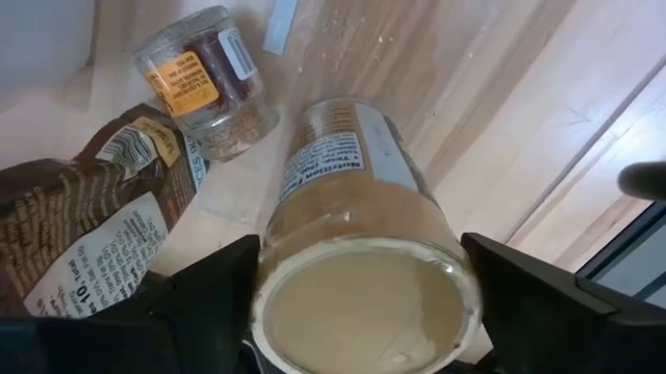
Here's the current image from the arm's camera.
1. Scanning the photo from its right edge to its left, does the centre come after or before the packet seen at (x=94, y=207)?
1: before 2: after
1
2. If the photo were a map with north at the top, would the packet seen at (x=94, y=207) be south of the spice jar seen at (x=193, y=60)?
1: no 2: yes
2
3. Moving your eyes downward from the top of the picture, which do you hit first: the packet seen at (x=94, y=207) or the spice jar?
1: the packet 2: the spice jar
2
